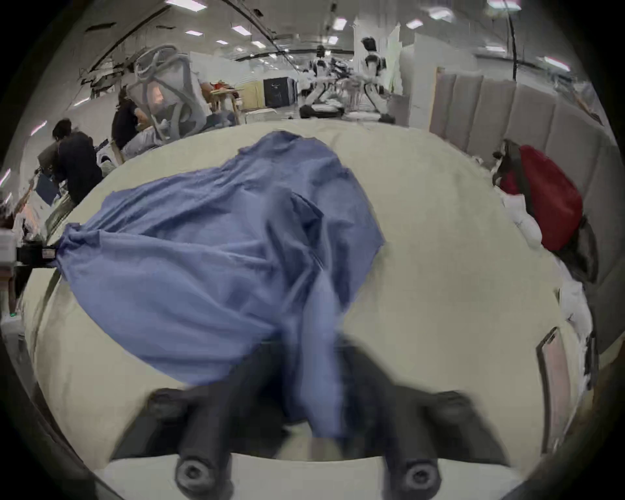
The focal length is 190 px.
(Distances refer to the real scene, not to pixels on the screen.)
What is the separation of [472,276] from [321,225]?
6.54 inches

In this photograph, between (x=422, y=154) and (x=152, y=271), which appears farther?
(x=422, y=154)

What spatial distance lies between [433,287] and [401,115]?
326.0 cm

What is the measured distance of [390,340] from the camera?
4.48 inches

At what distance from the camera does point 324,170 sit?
0.808ft

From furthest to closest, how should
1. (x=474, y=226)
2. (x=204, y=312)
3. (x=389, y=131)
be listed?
(x=389, y=131)
(x=474, y=226)
(x=204, y=312)

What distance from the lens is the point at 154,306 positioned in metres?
0.111

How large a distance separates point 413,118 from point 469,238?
289.7 centimetres

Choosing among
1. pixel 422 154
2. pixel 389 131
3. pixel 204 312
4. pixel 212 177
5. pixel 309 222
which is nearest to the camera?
pixel 204 312

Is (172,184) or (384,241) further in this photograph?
(172,184)

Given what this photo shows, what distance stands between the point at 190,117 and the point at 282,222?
130.0cm

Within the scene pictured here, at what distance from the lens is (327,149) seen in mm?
288

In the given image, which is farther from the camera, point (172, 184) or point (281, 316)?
point (172, 184)

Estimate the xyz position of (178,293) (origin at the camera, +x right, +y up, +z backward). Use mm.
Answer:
(-107, -35, -120)

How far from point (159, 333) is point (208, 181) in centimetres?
25.9

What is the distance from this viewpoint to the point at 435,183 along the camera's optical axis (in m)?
0.269

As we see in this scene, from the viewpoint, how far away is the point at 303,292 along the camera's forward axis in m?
0.130

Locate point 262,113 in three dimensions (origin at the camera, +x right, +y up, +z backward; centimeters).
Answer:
(-51.1, 140.8, -153.1)

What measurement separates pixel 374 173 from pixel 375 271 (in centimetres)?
19.8

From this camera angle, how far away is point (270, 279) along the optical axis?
0.456 ft

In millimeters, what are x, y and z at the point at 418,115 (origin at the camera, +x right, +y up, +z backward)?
(1517, 1942, -1906)

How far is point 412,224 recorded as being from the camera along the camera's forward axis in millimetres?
194

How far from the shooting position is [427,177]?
0.281 meters
